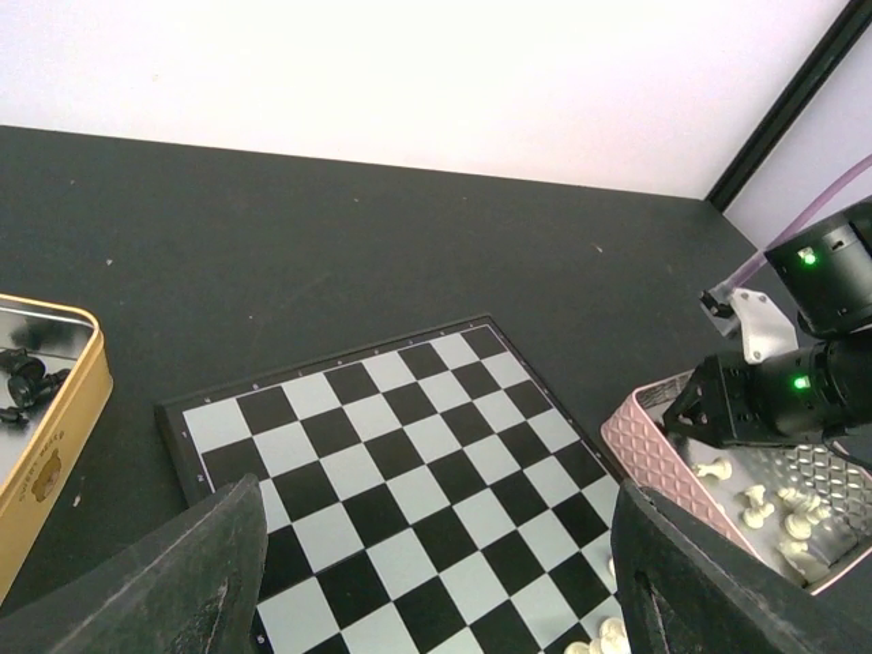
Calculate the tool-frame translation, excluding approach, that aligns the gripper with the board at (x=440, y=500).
You'd move 0.2 cm to the left and 17.4 cm down.
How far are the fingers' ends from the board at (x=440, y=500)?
25.7 cm, roughly.
